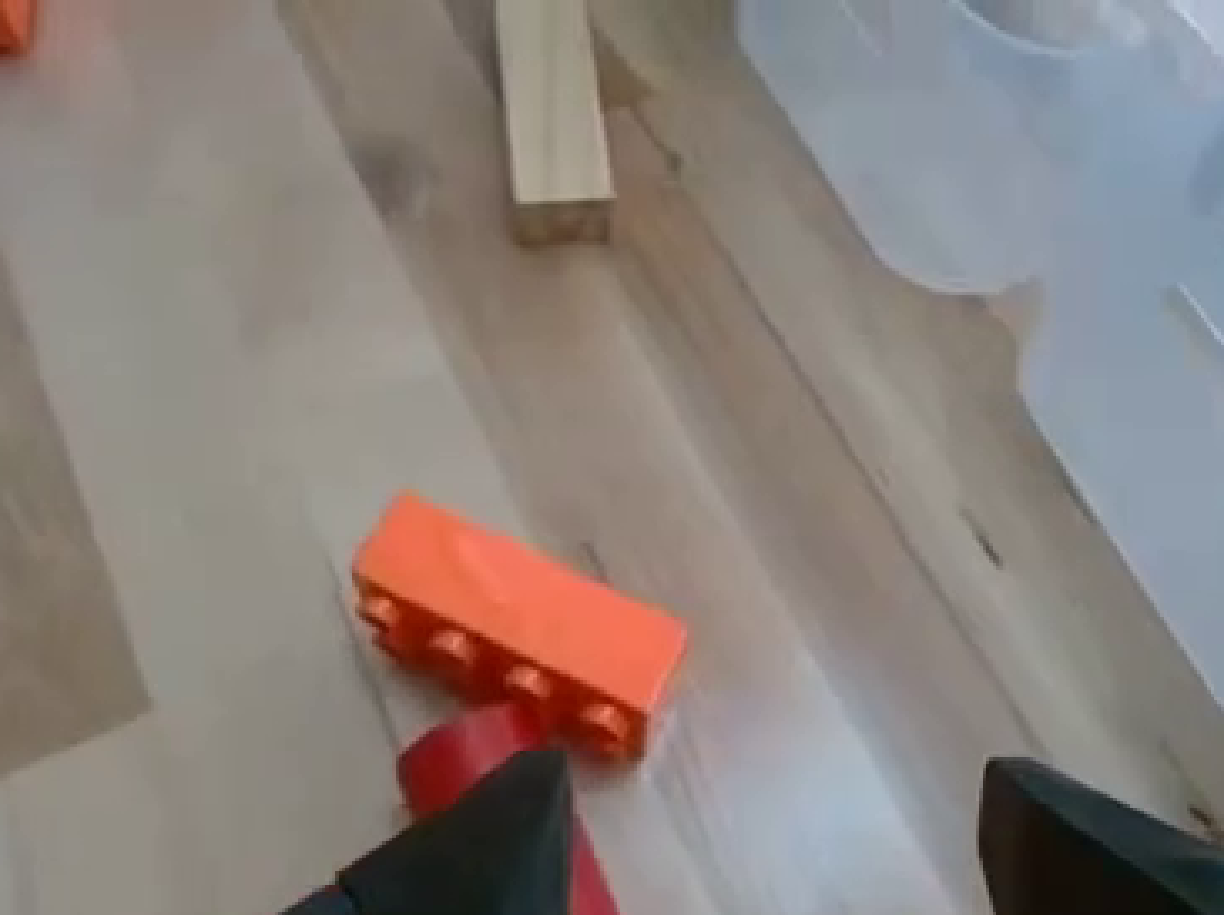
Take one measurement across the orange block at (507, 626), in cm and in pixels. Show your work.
Actual span ≈ 6.4 cm
Opposite edges: (358, 554), (660, 701)
Span in the image = √((660 - 358)² + (701 - 554)²) = 336 px
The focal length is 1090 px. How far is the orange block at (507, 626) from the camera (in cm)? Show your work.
Distance = focal length × actual span / span in the image = 1090 × 6.4 / 336 = 20.8 cm
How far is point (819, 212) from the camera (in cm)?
28.8
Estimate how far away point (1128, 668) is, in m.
0.243
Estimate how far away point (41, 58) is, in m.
0.291
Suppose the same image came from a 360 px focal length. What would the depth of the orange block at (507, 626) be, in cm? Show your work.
Distance = focal length × actual span / span in the image = 360 × 6.4 / 336 = 6.9 cm
